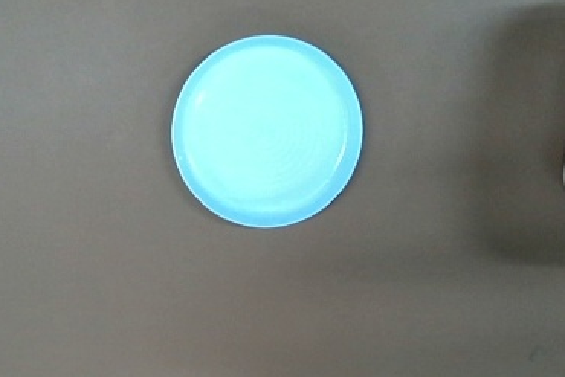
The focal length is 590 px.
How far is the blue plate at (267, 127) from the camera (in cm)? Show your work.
Actual size ≈ 18.5 cm
Edges: (199, 199), (335, 63)
Size in pixels = √((335 - 199)² + (199 - 63)²) = 192 px
Distance from the camera = focal length · actual size / size in pixels = 590 · 18.5 / 192 = 56.8 cm
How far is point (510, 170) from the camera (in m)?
0.590
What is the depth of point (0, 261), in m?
0.637
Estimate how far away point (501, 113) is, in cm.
57.8
